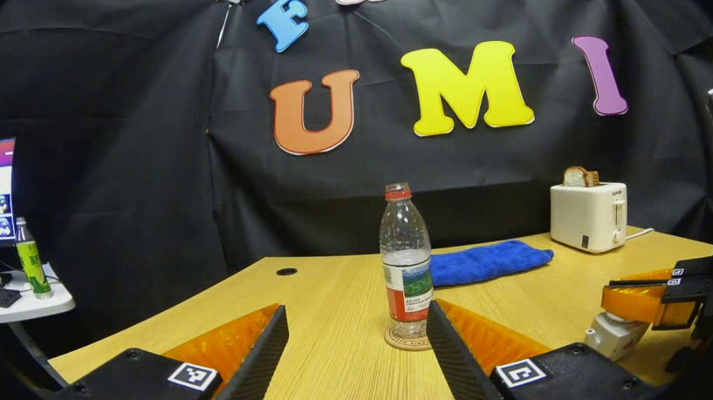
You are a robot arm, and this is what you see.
[request] How far is the point at (x=285, y=91) from me, looking through this camera?
[reply] Approx. 77.6 centimetres
[request] Let me know the depth of the point at (x=544, y=320).
[reply] Approx. 26.2 centimetres
[request] What is the depth value of the point at (x=222, y=209)?
[reply] Approx. 78.3 centimetres
[request] Tell me the distance from the camera to the point at (x=339, y=184).
[reply] Approx. 72.8 centimetres
[request] Is the point at (x=508, y=140) less than 40 centimetres away from where the picture was taken? (Y/N)
[reply] N
[request] How far from the camera would you say the point at (x=468, y=196) is?
[reply] Approx. 63.8 centimetres
[request] distance from camera to the point at (x=163, y=162)?
[reply] Approx. 63.7 centimetres
[request] Estimate, in the real 3D scene, the distance from the point at (x=468, y=196) to the point at (x=163, y=162).
[reply] Approx. 82.8 centimetres
